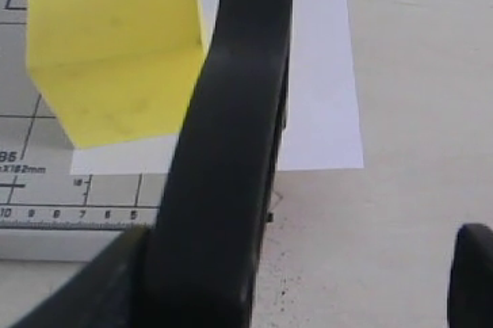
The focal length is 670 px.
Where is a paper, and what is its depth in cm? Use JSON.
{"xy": [114, 33], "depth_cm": 23.8}
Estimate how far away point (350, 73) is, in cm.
34.3
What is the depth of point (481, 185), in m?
0.31
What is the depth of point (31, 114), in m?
0.29
